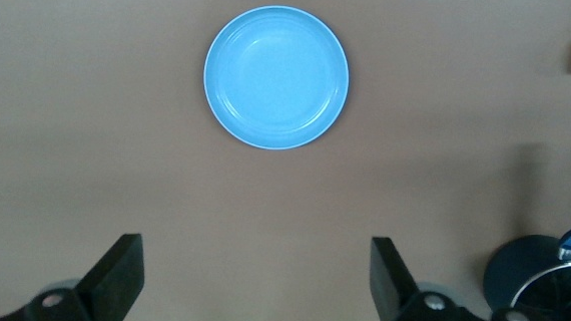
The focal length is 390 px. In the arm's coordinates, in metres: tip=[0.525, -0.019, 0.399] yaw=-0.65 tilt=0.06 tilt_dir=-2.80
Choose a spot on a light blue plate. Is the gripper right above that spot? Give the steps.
Light blue plate: pixel (275, 73)
Spot straight below the gripper: (284, 100)
Gap right in the image ~ -0.012 m
Gap up in the image ~ 0.039 m
Image right, in the arm's axes = (cos(yaw), sin(yaw)) = (cos(-0.65), sin(-0.65)) = (0.796, -0.605)
Image up, in the arm's axes = (-sin(yaw), cos(yaw)) = (0.605, 0.796)
Move = gap right * image right + gap up * image up = -0.012 * (0.796, -0.605) + 0.039 * (0.605, 0.796) = (0.014, 0.038) m
Goal = tip + move = (0.525, -0.019) + (0.014, 0.038) = (0.539, 0.019) m
Length of the move = sqrt(0.014**2 + 0.038**2) = 0.040 m
Lined up (within 0.02 m)? 0.040 >= 0.02, so no
